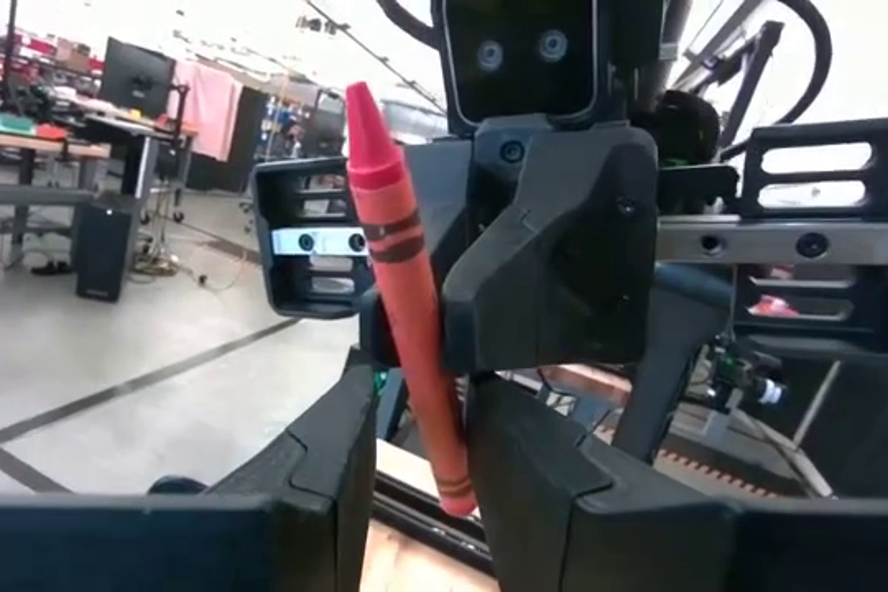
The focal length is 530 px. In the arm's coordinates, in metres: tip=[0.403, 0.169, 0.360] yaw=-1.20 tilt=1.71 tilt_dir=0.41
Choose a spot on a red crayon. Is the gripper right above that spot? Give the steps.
Red crayon: at (398, 265)
Spot straight below the gripper: (425, 393)
Error right in the image ~ -0.013 m
Error up in the image ~ -0.023 m (measured parallel to the ground, though from here the point appears above the landing spot)
Image right, in the arm's axes = (cos(yaw), sin(yaw)) = (cos(-1.20), sin(-1.20)) = (0.362, -0.932)
Image up, in the arm's axes = (-sin(yaw), cos(yaw)) = (0.932, 0.362)
Move = error right * image right + error up * image up = -0.013 * (0.362, -0.932) + (-0.023) * (0.932, 0.362) = (-0.026, 0.004) m
New position = tip + move = (0.403, 0.169) + (-0.026, 0.004) = (0.377, 0.173) m
Distance to move = sqrt((-0.026)**2 + 0.004**2) = 0.026 m
Lined up (within 0.02 m)? 0.026 >= 0.02, so no
